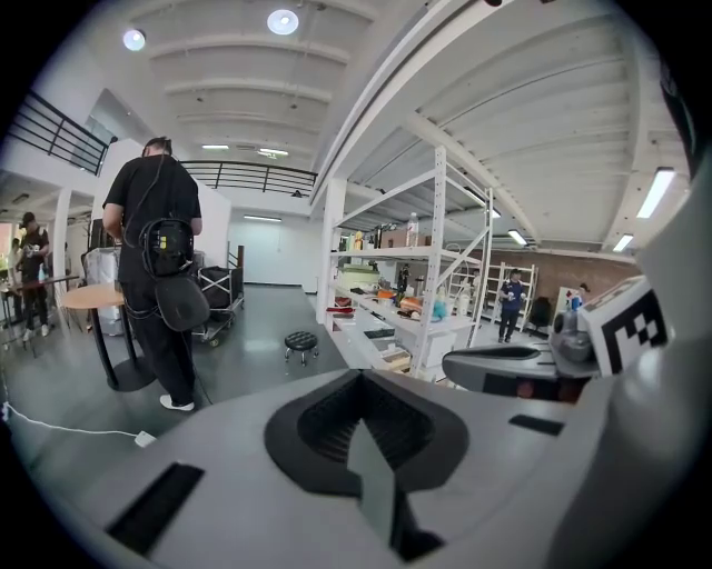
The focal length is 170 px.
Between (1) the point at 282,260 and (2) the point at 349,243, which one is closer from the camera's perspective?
(2) the point at 349,243

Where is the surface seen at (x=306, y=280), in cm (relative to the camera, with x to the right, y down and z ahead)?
(-182.0, -22.1, 542.6)

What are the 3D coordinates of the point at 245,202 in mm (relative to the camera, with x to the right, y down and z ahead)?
(-2863, -2094, 3411)

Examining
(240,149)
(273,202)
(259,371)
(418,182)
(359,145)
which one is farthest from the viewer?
(240,149)

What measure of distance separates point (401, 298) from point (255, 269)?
5.02 m

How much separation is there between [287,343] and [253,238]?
14.647 ft

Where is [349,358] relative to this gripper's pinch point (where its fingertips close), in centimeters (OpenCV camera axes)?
(-14.3, 79.8, 179.9)

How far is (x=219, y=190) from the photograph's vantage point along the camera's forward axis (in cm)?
309.2

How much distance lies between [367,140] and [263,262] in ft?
15.25

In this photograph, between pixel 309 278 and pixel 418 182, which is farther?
pixel 309 278

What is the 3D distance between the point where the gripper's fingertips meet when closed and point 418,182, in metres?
1.02

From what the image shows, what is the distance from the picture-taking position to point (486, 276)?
0.99 meters

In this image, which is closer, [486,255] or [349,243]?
[486,255]

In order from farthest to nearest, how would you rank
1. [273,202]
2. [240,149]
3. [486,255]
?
1. [240,149]
2. [273,202]
3. [486,255]

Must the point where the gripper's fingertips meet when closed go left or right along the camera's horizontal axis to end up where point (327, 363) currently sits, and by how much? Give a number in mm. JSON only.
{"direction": "left", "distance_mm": 343}

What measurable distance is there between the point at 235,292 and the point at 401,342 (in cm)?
252.6

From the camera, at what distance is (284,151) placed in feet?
15.97

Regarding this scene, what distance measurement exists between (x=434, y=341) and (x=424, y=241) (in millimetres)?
705

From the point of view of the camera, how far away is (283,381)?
121.2cm

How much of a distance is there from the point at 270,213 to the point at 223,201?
2435mm

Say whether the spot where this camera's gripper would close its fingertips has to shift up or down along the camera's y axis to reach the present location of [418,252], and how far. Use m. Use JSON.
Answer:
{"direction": "up", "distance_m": 0.234}

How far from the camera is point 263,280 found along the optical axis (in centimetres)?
483.9

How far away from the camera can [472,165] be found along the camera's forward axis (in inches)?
59.12

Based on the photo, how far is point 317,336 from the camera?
2142mm

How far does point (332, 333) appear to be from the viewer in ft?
8.22

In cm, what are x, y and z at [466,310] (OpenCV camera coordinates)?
(75.0, 16.7, 107.6)

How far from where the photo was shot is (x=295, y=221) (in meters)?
4.94
